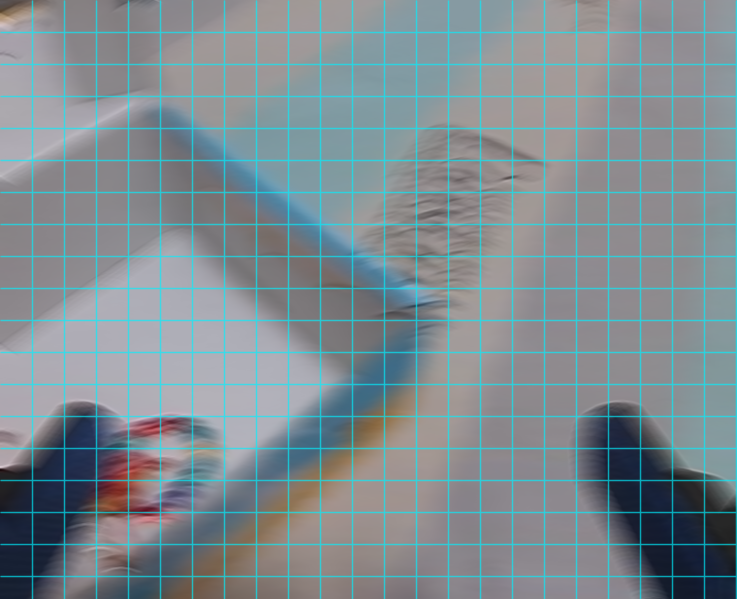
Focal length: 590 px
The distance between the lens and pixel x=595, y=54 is 67 centimetres.
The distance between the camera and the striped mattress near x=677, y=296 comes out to 45 centimetres.
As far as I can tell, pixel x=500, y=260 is 46 centimetres from the camera.
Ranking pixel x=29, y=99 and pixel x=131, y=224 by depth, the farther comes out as pixel x=29, y=99.
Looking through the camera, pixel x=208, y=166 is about 34 centimetres away.
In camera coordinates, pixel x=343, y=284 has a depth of 30 centimetres.
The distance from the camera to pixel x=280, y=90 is 57 centimetres.
